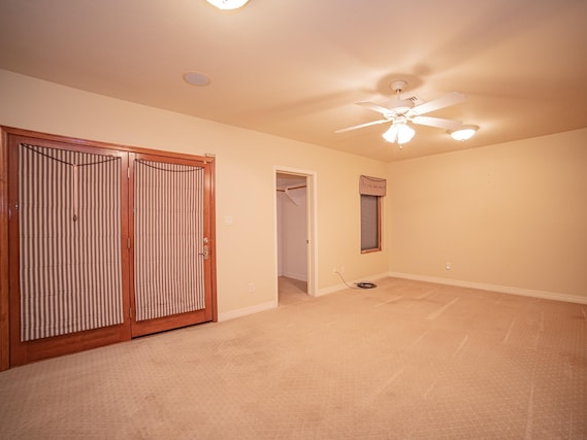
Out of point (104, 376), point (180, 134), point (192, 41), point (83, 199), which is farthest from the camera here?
point (180, 134)

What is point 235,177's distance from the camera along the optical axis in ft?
12.1

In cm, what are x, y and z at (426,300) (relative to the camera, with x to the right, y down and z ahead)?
(211, 127, 416)

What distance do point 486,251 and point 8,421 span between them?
19.9 ft

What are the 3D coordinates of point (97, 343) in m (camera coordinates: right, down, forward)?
(-1.98, 1.26, 2.82)

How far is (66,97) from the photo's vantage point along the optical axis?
2643 millimetres

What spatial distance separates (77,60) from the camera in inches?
85.9

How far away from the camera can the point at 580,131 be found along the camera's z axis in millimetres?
3757

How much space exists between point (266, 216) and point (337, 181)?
1729 mm

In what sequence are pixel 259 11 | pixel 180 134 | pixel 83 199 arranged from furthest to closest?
pixel 180 134, pixel 83 199, pixel 259 11

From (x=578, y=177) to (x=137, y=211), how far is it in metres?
6.00

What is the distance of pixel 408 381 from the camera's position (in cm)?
208

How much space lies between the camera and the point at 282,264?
6.67 metres

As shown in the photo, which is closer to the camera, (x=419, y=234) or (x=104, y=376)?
(x=104, y=376)

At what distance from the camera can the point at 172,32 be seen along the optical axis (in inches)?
72.0

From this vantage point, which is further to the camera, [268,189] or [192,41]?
[268,189]

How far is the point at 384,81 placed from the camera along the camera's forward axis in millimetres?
2430

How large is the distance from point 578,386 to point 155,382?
3.25 metres

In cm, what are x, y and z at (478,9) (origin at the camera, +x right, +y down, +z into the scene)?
(111, -126, 156)

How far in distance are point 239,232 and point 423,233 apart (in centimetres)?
390

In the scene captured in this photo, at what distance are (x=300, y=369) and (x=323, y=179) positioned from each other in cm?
320

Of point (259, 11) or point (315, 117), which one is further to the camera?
point (315, 117)

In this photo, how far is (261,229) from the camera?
13.0ft
